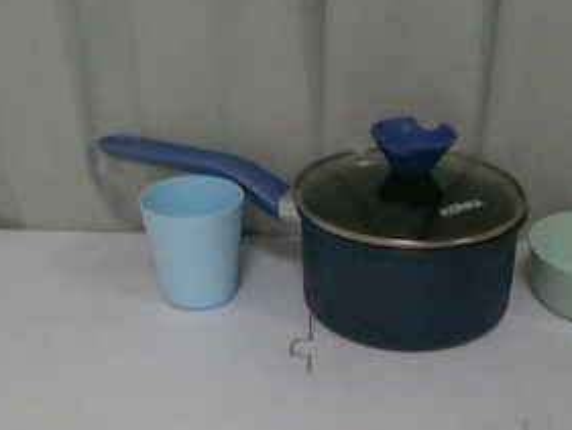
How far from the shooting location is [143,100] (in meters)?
0.657

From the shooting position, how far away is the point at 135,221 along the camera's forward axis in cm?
72.9

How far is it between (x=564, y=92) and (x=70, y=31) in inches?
14.81

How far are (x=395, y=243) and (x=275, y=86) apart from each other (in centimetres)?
18.5

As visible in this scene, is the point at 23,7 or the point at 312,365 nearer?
the point at 312,365

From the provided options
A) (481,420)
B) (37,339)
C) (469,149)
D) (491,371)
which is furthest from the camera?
(469,149)

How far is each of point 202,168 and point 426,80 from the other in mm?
185

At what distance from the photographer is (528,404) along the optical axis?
0.514 metres

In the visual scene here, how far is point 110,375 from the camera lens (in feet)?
1.817

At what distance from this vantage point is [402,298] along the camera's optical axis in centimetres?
54.4

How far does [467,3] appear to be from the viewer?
60.0 centimetres

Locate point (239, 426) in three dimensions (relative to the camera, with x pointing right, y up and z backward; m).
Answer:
(-0.029, -0.133, -0.502)

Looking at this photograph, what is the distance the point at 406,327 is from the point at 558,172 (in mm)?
203

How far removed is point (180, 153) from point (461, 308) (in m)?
0.251

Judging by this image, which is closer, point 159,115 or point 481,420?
point 481,420

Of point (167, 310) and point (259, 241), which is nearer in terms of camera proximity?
point (167, 310)

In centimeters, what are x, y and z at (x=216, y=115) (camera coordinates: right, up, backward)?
(-5.4, 7.8, -65.9)

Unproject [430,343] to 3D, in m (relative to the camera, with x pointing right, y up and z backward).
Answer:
(0.102, -0.091, -0.564)

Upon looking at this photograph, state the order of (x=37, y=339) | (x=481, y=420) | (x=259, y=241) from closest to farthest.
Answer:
(x=481, y=420), (x=37, y=339), (x=259, y=241)

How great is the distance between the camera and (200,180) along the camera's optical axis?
25.10 inches

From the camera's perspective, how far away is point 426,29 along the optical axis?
61.2cm

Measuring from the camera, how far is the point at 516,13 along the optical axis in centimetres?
59.2

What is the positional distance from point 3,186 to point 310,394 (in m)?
0.349
